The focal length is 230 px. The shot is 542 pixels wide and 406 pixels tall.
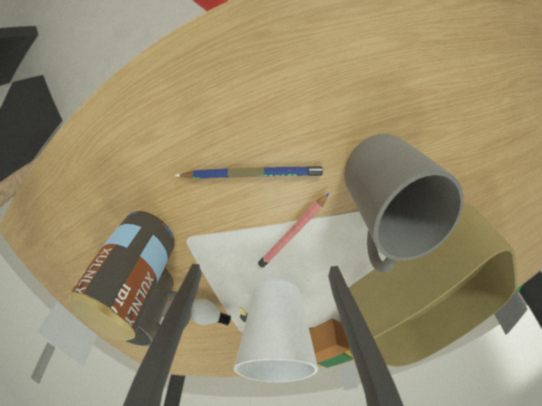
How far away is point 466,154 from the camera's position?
179 mm

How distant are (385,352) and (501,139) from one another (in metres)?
0.334

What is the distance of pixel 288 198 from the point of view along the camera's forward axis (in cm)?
21.3

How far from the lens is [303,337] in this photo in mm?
204

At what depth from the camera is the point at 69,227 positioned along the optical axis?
0.245 metres

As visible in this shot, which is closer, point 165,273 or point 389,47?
point 389,47

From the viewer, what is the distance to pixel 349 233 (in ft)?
0.756

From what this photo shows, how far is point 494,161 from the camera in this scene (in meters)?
0.179

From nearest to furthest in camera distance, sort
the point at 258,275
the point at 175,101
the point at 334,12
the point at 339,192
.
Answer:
the point at 334,12 → the point at 175,101 → the point at 339,192 → the point at 258,275

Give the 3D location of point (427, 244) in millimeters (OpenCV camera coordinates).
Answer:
(116, 31, 145)

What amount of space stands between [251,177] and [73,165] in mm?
209

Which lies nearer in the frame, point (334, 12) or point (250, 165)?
point (334, 12)

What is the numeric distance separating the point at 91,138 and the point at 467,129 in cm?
37.6

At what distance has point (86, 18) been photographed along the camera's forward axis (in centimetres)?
64.4

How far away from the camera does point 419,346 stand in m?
0.289

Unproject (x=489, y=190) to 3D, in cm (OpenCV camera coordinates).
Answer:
(26.9, -1.5, 19.9)

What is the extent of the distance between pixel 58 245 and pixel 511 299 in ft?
8.000
